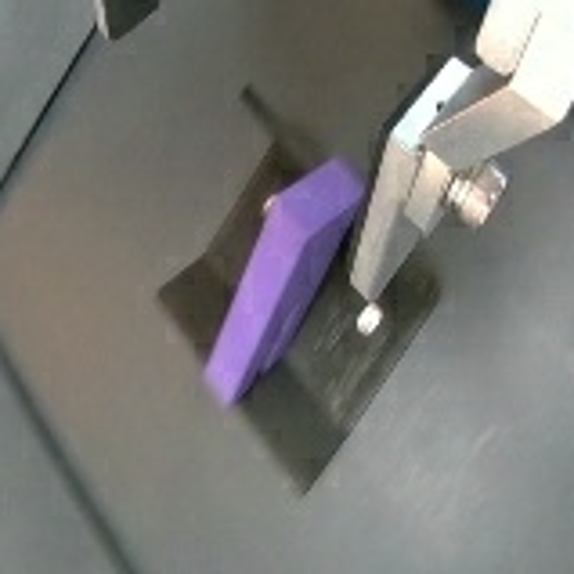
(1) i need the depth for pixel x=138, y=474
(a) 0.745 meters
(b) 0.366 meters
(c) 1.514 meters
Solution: b
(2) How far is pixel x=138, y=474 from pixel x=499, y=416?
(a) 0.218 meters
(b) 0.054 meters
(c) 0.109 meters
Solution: a
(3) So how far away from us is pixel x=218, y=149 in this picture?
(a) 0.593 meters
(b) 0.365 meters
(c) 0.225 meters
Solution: b
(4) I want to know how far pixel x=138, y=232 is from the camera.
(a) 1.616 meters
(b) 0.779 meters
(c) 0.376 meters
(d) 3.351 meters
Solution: c
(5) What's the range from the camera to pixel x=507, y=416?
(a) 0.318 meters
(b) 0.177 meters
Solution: a
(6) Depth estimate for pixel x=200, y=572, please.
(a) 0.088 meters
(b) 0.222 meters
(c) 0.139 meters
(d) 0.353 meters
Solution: d
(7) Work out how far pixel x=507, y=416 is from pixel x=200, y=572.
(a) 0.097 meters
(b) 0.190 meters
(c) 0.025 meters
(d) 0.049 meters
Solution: b
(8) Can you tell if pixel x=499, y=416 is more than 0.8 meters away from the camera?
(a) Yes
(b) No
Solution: b
